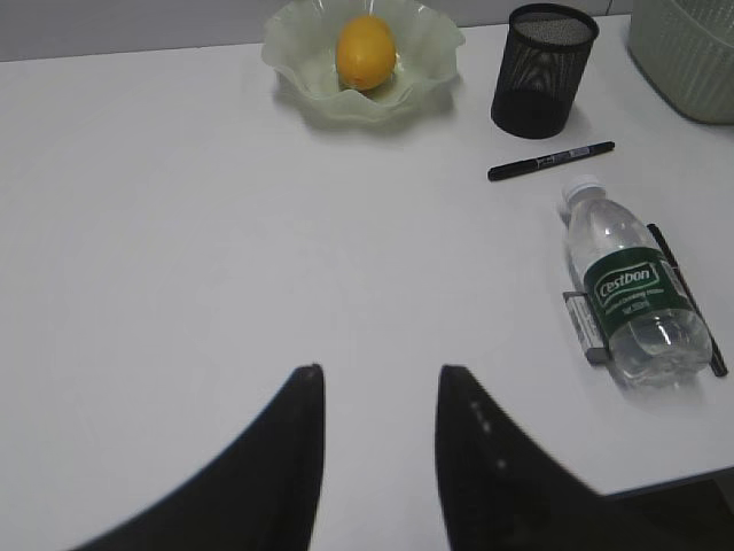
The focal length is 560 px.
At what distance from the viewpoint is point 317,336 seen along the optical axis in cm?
40.4

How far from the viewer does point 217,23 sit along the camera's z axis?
64.7 cm

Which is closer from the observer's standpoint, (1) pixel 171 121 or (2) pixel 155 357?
(2) pixel 155 357

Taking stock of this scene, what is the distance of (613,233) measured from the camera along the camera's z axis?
1.353 feet

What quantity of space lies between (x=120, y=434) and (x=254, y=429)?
30.6cm

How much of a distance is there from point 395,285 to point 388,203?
0.092 m

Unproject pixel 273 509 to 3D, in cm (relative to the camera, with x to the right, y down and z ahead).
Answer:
(-1.1, 3.1, 7.0)

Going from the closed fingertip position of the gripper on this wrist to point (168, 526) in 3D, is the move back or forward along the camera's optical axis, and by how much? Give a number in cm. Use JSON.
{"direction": "back", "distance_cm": 5.5}

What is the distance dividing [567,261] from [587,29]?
0.226 metres

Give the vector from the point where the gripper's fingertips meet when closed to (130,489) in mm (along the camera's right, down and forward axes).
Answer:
(-140, 100, 211)

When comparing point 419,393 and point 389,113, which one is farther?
point 389,113

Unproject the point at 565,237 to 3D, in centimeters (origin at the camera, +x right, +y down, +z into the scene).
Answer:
(16.8, -1.6, 47.8)

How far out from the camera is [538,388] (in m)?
0.383

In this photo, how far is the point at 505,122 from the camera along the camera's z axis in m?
0.568

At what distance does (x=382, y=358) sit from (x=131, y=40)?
0.485 meters

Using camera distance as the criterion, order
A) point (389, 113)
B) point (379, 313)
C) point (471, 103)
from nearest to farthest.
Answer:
point (379, 313) → point (389, 113) → point (471, 103)

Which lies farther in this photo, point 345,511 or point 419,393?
point 419,393

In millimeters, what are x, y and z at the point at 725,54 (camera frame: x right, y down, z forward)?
(335, -189, 532)

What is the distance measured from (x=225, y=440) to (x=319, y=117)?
344mm

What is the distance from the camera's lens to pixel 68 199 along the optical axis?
48.9 centimetres

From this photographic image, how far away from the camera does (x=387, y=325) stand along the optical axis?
16.23 inches

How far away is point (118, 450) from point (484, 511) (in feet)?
1.074

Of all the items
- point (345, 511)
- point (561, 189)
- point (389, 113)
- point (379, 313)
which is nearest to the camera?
point (345, 511)

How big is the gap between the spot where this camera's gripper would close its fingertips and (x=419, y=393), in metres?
0.265

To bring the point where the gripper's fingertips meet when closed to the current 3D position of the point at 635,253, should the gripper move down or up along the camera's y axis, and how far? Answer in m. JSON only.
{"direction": "up", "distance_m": 0.038}

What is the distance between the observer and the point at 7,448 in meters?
0.345

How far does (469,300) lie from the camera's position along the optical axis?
0.431 metres
